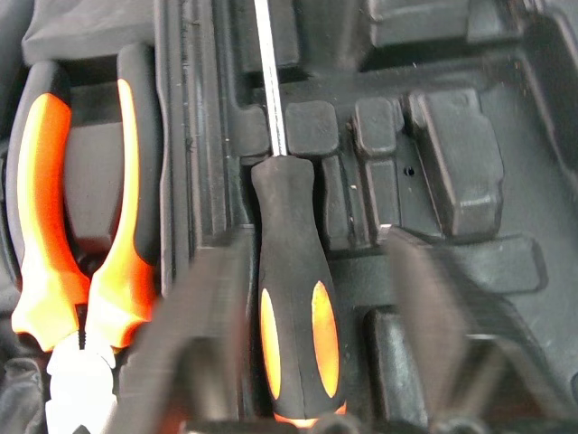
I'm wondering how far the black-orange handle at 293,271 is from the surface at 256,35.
Approximately 8.9 cm.
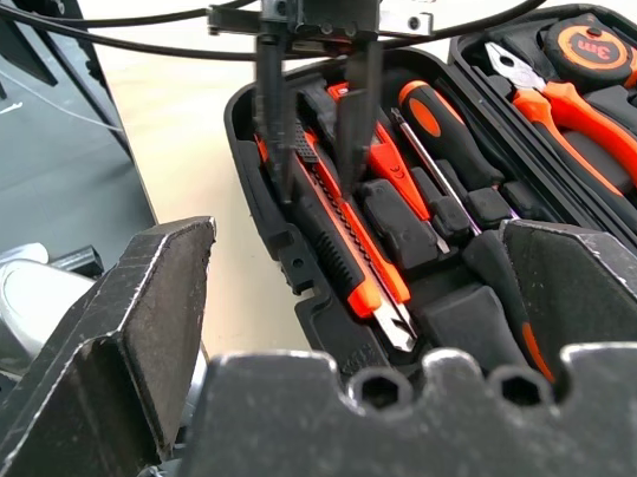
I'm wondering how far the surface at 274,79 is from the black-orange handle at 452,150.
Approximately 10.5 cm.
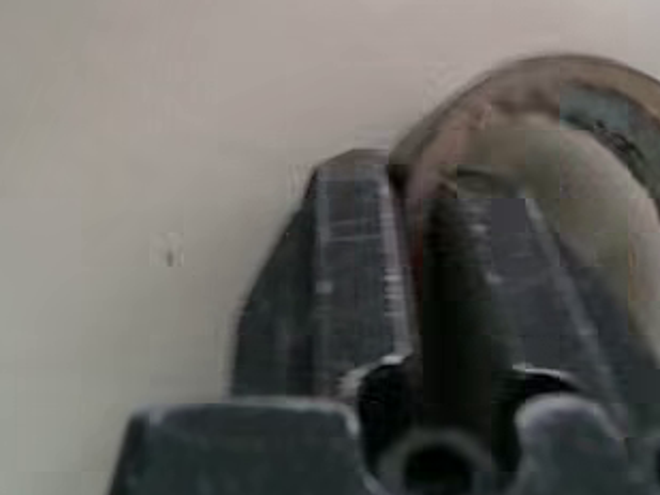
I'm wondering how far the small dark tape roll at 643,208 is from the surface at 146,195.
Approximately 7.3 cm.
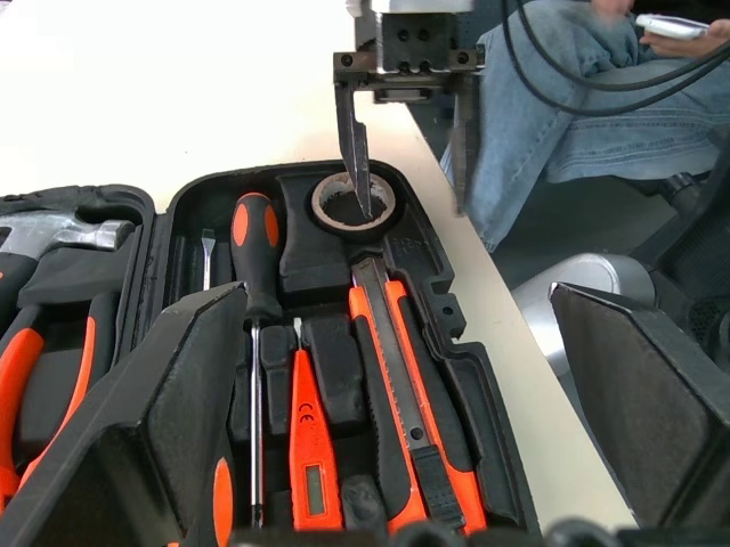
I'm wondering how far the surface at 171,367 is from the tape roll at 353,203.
Approximately 21.3 cm.
